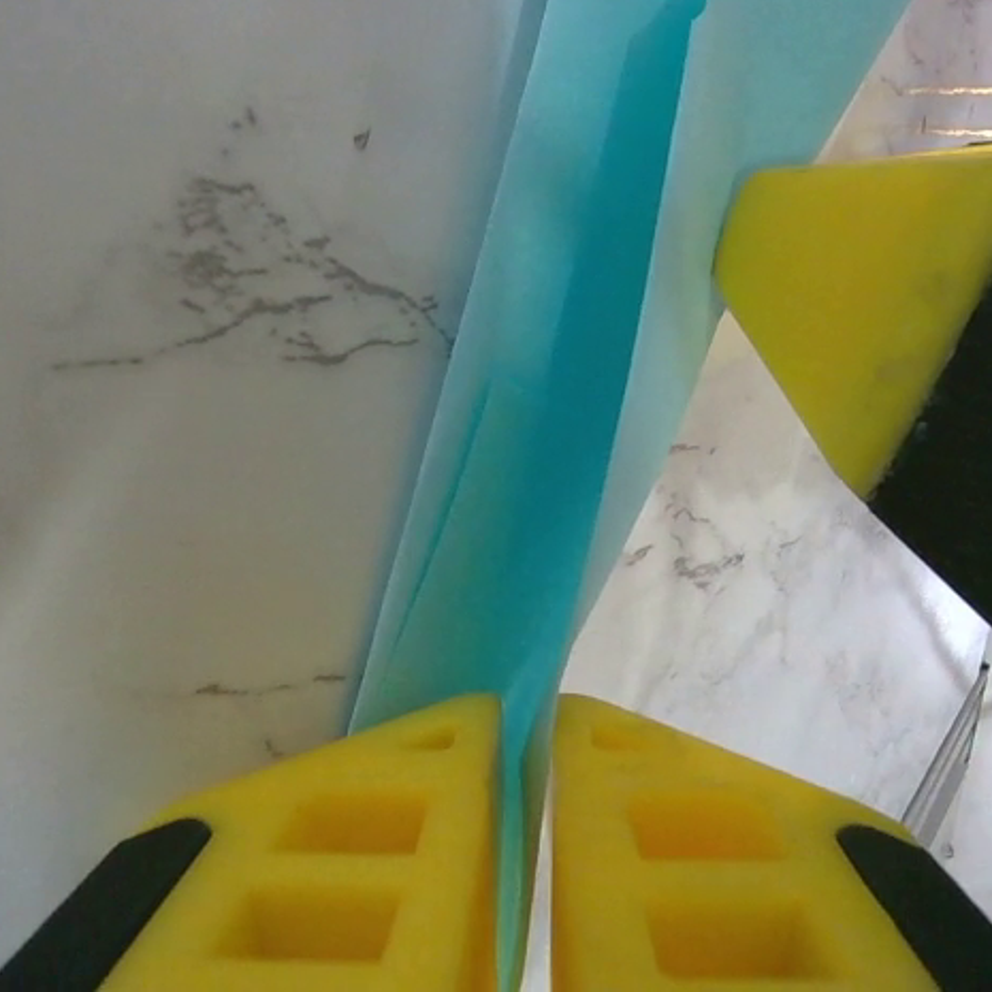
The creased teal sheet at x=653, y=101 is positioned to the gripper's right.
The gripper's remaining advance to be level with the creased teal sheet at x=653, y=101 is 3.3 cm.
